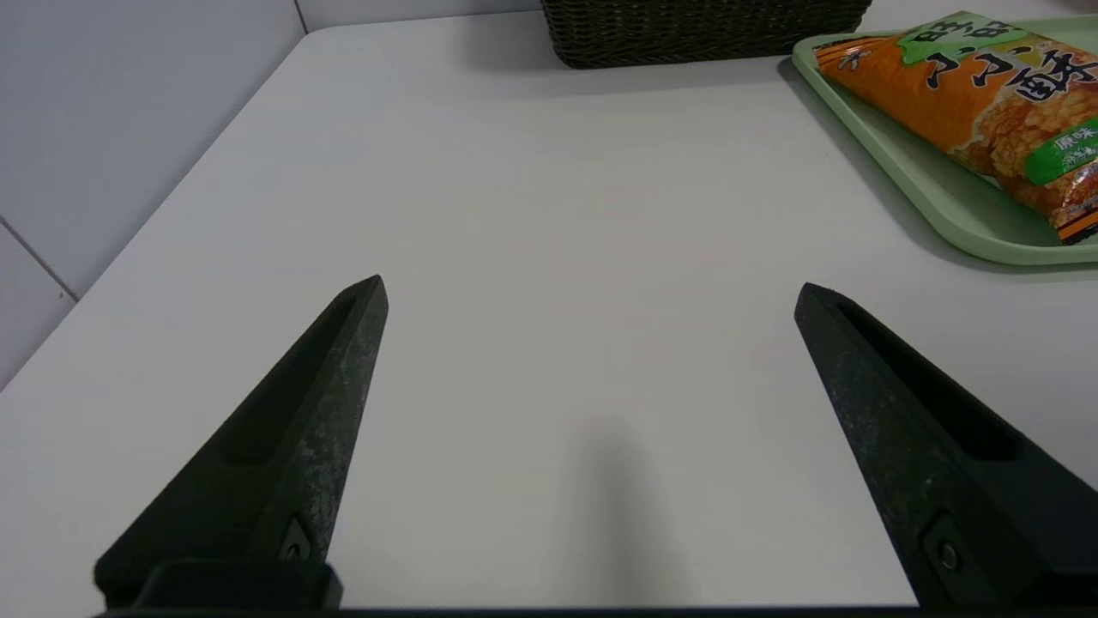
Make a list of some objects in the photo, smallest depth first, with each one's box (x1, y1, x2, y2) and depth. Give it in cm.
- orange snack bag: [816, 12, 1098, 245], 26.3 cm
- green tray: [793, 15, 1098, 265], 27.1 cm

